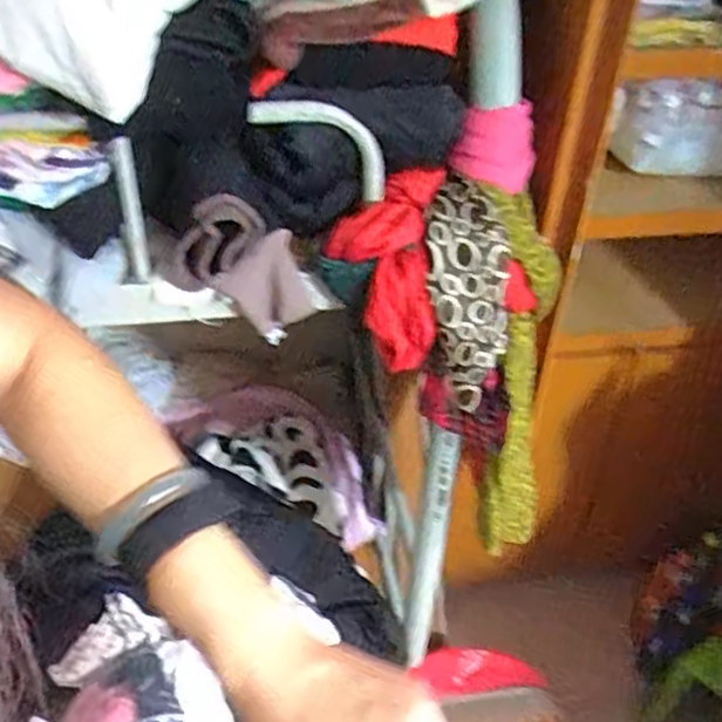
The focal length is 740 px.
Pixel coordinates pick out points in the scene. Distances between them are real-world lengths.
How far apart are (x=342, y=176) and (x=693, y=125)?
80.1 cm

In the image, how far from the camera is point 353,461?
158.1 centimetres

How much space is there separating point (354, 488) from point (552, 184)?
0.963 meters

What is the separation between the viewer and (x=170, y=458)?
416 millimetres

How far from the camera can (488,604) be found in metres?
1.892

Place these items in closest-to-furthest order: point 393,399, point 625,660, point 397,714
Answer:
1. point 397,714
2. point 393,399
3. point 625,660

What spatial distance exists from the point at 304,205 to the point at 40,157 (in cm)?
26.0

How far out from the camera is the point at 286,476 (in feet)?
4.970

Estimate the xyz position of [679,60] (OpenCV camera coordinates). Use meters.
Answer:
(0.508, -0.480, 1.187)

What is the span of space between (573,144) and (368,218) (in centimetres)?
20.6

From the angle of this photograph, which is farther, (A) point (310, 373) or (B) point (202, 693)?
(A) point (310, 373)

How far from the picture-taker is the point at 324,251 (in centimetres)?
77.4

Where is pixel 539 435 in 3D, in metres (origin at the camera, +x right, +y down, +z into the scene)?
(0.398, 0.166, 1.657)

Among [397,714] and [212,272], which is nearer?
[397,714]

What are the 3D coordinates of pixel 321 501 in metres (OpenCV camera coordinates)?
(-0.078, 0.280, 1.486)

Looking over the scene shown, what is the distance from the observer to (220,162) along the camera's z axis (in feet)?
2.490

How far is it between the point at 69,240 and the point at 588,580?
145.5 cm

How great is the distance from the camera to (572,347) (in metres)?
1.456

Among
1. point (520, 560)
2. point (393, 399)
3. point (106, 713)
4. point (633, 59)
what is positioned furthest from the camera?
point (520, 560)

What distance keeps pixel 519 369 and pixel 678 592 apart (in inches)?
39.75

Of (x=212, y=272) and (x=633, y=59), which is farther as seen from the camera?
(x=633, y=59)

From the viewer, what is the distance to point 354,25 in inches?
28.67

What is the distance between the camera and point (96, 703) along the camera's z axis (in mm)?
1078
